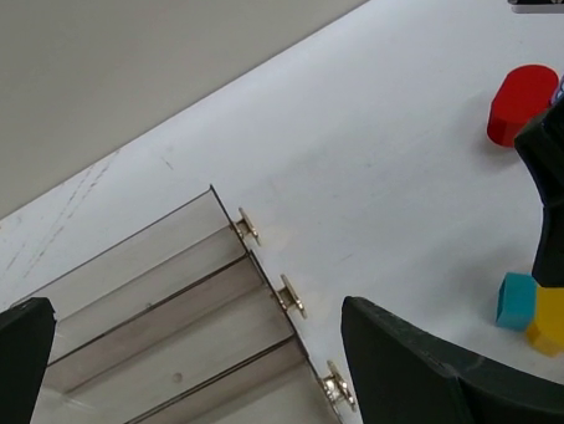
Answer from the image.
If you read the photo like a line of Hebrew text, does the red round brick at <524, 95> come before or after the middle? Before
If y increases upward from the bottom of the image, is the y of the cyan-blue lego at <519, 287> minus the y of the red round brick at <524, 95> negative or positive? Negative
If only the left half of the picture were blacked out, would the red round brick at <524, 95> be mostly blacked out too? No
